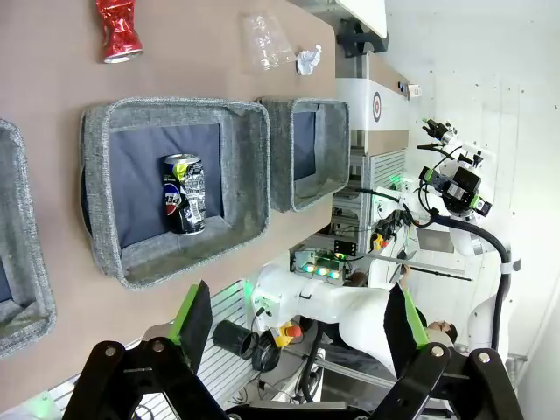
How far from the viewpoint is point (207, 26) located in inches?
17.77

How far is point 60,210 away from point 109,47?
0.663ft

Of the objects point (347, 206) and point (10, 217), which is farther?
point (347, 206)

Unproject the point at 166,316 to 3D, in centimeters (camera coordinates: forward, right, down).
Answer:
(48.6, -19.3, 16.9)

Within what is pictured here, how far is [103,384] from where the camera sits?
0.078 metres

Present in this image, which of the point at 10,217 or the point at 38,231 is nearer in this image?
the point at 10,217

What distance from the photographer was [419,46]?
2.659 metres

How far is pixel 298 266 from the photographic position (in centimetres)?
263.8

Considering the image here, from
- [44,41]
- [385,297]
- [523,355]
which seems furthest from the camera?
[523,355]

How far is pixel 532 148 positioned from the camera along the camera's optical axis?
90.30 inches

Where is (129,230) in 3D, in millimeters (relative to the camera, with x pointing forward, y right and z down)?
(402, -212, 22)

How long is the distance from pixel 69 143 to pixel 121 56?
123 millimetres

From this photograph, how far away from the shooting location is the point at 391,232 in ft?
7.027

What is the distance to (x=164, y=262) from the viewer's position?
441 mm

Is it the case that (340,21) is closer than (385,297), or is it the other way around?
(385,297)

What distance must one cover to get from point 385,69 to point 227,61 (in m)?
1.746

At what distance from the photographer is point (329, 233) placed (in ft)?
6.655

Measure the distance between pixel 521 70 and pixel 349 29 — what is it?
71.08 inches

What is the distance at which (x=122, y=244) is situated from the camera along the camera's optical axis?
396mm

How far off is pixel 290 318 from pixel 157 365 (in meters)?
0.882

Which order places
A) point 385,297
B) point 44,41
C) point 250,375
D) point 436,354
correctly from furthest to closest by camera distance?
point 250,375 > point 385,297 > point 44,41 > point 436,354

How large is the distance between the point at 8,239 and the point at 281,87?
581mm

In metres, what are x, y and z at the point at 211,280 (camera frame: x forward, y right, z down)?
(0.567, -0.132, 0.122)
